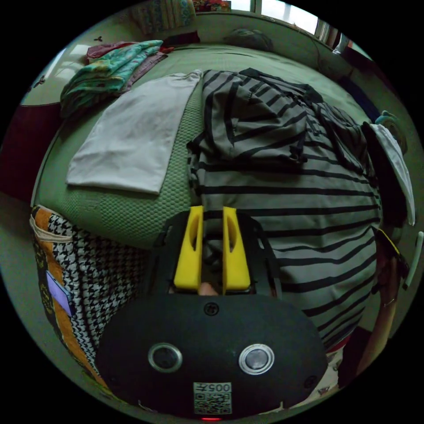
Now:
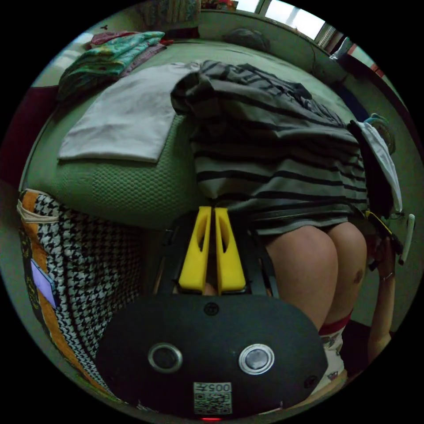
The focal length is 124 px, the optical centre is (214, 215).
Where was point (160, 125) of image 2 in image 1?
[161, 151]
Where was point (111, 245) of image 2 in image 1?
[124, 258]
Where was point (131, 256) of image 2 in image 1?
[144, 267]
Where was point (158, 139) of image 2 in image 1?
[159, 167]
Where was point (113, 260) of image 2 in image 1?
[126, 271]
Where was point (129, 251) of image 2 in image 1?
[142, 262]
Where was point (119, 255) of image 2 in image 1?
[131, 267]
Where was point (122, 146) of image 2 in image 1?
[125, 176]
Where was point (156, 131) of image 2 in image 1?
[156, 159]
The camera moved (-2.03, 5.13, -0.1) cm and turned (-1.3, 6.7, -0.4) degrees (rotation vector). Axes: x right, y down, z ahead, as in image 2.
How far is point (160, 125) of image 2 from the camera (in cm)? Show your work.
Match in image 1: (161, 151)
Lens distortion: too large to triangulate
Depth by eye ≈ 20.3 cm
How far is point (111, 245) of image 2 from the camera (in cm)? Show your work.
Match in image 1: (124, 258)
Lens distortion: too large to triangulate
Depth by eye ≈ 37.6 cm
